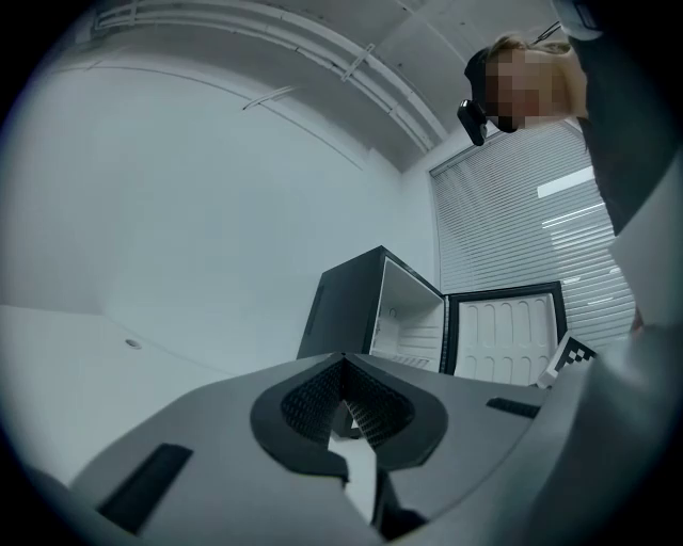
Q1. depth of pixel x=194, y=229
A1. 45.6cm

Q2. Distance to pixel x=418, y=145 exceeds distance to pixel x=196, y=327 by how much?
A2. 80.3cm

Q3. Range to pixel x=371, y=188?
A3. 107.8cm

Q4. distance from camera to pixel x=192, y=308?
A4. 41.1cm

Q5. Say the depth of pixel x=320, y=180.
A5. 83.6cm

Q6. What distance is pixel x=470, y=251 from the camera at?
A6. 66.6cm

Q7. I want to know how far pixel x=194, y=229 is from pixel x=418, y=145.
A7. 182.0cm

